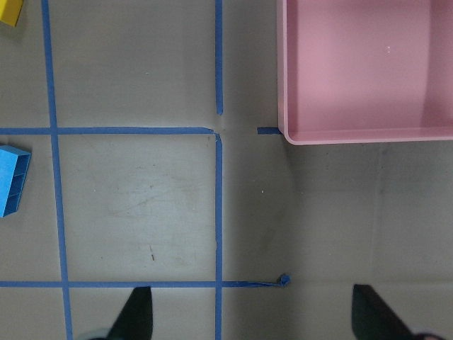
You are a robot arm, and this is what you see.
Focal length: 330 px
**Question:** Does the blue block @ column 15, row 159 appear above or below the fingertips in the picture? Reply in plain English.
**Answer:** The blue block @ column 15, row 159 appears above the fingertips in the picture.

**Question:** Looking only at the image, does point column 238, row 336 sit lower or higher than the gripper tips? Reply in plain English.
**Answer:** Point column 238, row 336 is lower in the image.

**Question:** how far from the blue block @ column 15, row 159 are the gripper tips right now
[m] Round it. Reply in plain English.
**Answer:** The blue block @ column 15, row 159 is 0.43 m away.

